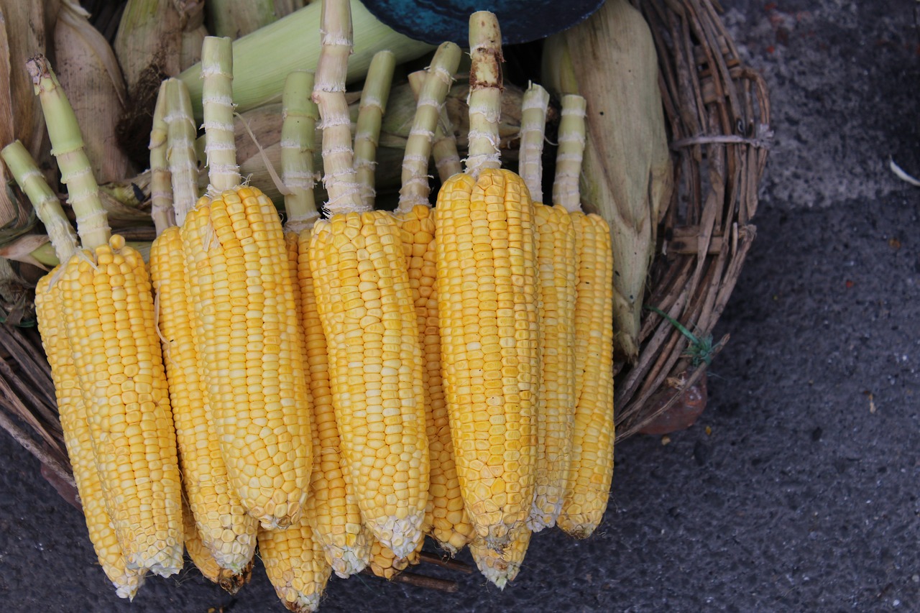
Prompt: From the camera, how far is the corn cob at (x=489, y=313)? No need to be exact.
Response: 473 millimeters

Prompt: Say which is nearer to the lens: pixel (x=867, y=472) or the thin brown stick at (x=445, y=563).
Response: the thin brown stick at (x=445, y=563)

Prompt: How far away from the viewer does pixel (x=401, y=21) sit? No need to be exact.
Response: 584 millimeters

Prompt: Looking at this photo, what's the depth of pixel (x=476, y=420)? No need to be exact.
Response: 470 millimeters

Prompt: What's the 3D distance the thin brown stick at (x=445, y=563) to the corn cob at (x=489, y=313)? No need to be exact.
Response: 178 millimeters

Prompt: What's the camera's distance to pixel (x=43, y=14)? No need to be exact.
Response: 601 millimeters

